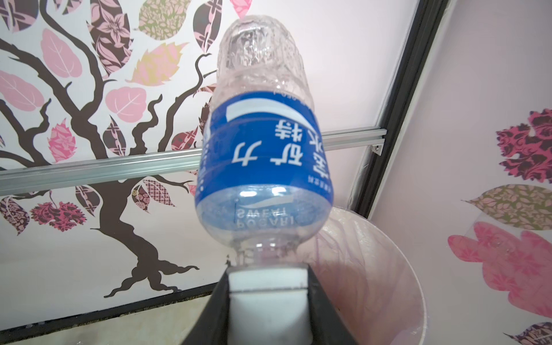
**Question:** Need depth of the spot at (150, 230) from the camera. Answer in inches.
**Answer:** 18.9 inches

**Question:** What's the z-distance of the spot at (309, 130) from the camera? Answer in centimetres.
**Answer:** 8.4 centimetres

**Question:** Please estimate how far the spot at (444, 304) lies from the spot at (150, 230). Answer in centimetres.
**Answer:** 65.6 centimetres

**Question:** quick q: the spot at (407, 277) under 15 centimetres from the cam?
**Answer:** No

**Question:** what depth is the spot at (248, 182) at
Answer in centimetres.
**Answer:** 6.5 centimetres

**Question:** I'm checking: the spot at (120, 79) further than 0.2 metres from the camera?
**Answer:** Yes

